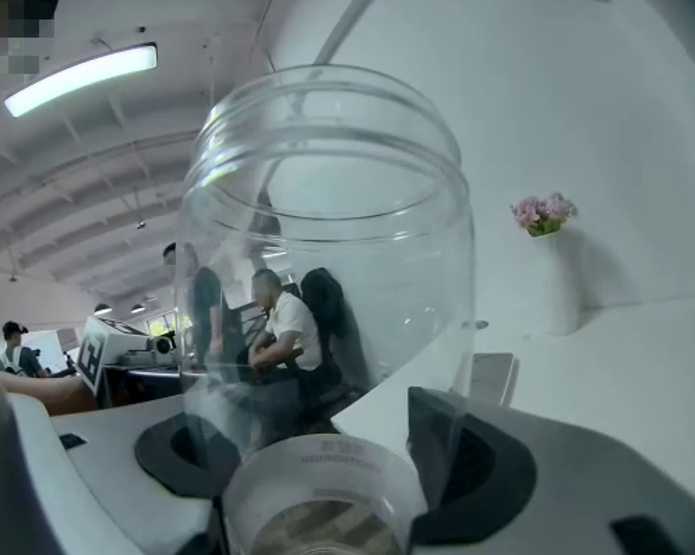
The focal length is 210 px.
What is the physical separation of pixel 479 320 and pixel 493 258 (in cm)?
20.0

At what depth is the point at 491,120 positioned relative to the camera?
45.3 centimetres

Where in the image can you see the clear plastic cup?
(325, 268)

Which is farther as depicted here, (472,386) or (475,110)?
(475,110)

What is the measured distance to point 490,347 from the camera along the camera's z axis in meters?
0.469

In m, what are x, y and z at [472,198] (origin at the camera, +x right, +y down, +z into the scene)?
(0.391, -0.243, 0.590)

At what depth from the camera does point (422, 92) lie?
57.1 centimetres

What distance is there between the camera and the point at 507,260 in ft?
1.833

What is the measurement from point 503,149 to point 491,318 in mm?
498

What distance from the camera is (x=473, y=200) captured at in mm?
589

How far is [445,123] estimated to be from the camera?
0.561m

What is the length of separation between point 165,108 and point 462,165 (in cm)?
312.2

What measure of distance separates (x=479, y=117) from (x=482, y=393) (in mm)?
701

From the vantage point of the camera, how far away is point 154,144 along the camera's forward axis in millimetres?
1815

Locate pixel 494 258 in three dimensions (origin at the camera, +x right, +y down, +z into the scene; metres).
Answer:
(0.459, -0.058, 0.591)

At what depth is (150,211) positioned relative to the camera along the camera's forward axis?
280.1 cm
